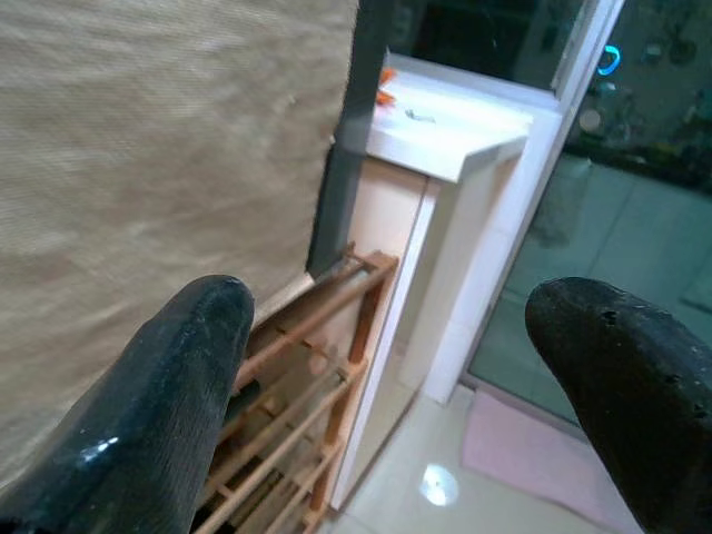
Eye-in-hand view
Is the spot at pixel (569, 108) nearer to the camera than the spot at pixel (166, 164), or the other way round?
spot at pixel (166, 164)
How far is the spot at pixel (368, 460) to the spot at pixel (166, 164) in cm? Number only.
84.7
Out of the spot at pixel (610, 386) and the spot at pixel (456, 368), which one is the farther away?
spot at pixel (456, 368)
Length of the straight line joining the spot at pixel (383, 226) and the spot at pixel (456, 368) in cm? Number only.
66.3
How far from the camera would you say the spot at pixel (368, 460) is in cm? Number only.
92.6
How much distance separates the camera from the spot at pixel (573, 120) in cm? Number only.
102.8
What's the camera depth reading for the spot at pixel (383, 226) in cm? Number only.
62.6
